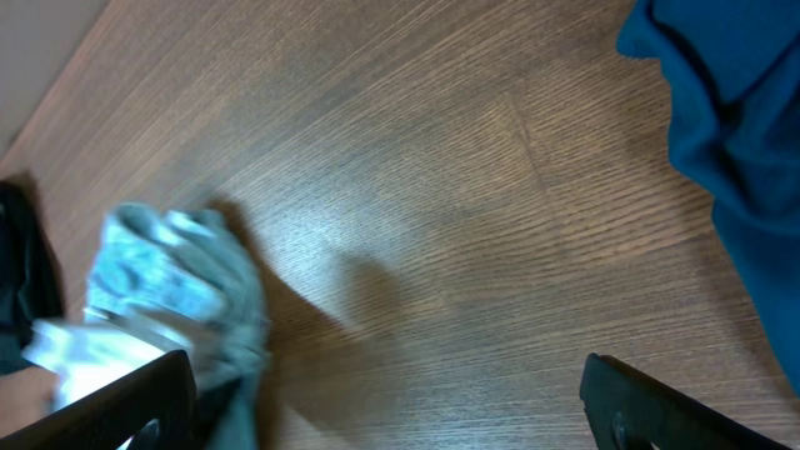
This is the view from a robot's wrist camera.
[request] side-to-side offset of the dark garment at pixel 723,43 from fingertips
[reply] 107 millimeters to the right
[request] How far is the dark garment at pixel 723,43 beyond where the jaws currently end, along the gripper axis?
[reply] 74 millimeters
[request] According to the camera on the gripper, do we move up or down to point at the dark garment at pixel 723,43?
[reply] up
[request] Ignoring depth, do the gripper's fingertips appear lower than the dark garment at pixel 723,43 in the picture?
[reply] yes
